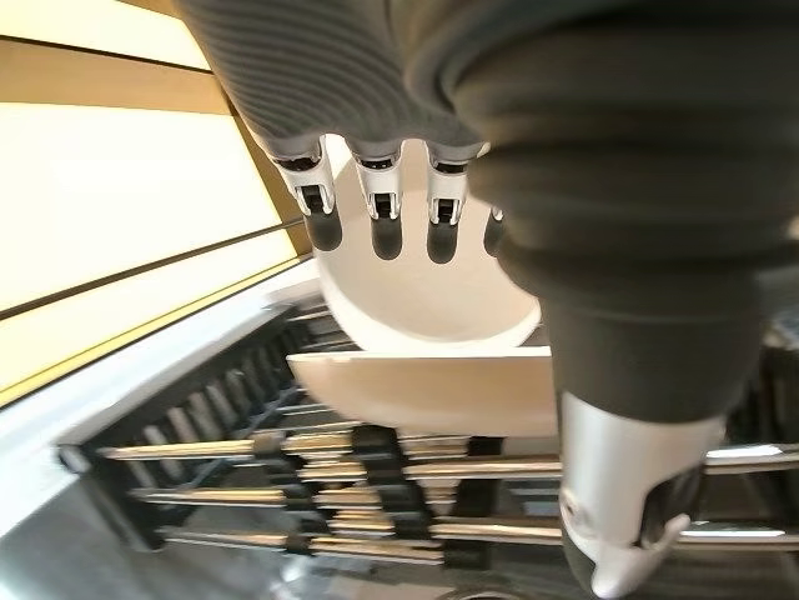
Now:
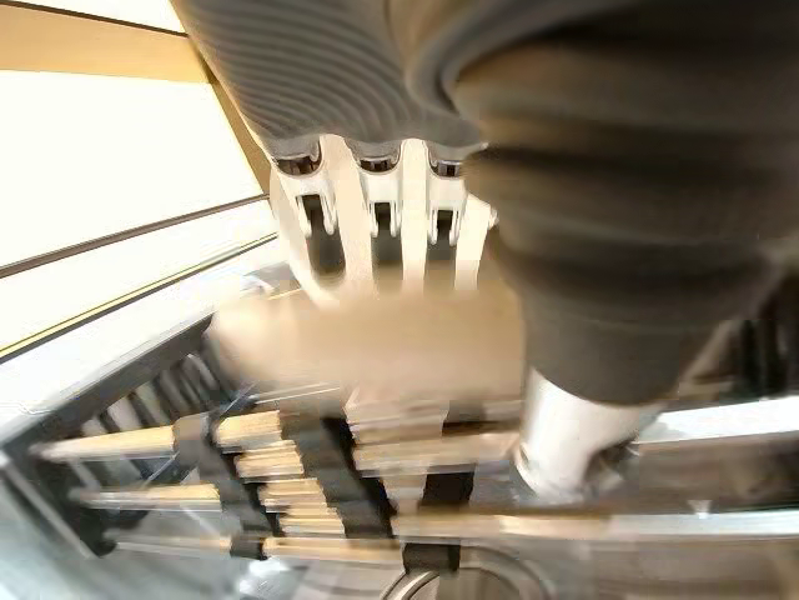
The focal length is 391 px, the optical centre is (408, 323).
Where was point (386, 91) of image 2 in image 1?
on the gripper
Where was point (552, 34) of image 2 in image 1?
on the gripper
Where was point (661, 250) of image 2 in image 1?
on the gripper
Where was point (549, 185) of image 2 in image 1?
on the gripper
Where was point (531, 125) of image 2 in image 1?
on the gripper
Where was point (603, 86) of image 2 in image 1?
on the gripper
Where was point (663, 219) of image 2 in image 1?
on the gripper
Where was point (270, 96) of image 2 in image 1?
on the gripper
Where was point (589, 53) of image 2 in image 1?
on the gripper
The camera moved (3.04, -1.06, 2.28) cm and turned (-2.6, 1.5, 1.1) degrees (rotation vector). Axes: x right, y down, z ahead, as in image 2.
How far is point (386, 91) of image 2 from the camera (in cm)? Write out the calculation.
Same point in image 1: it moves with the camera, so can't triangulate
Depth ≈ 7.0 cm
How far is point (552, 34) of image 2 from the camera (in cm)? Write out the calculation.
Same point in image 1: it moves with the camera, so can't triangulate
Depth ≈ 4.4 cm
